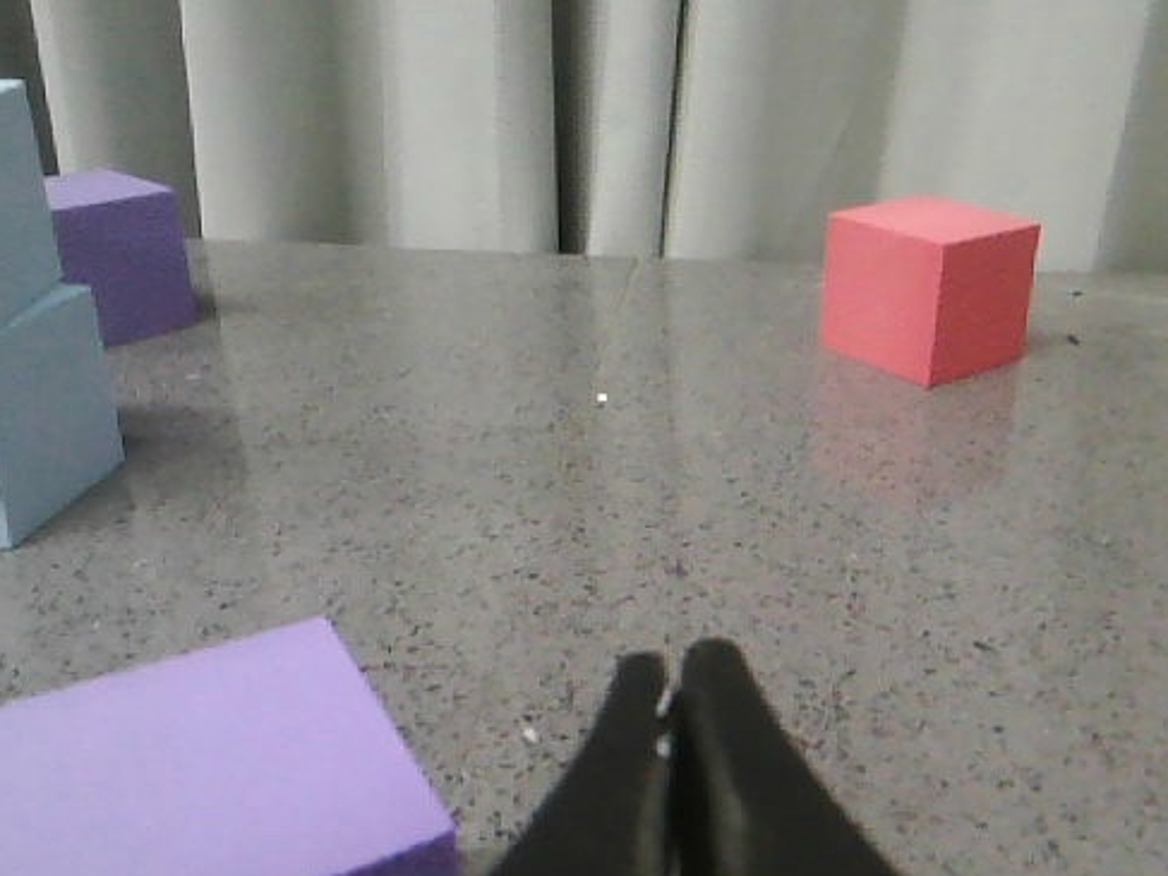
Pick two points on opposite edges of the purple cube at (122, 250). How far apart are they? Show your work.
Actual span ≈ 7.9 cm
Opposite edges: (105, 168), (140, 337)
Span in pixels = √((140 − 105)² + (337 − 168)²) = 173 px
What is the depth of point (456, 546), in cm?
34.5
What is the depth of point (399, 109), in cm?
64.2
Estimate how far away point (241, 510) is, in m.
0.36
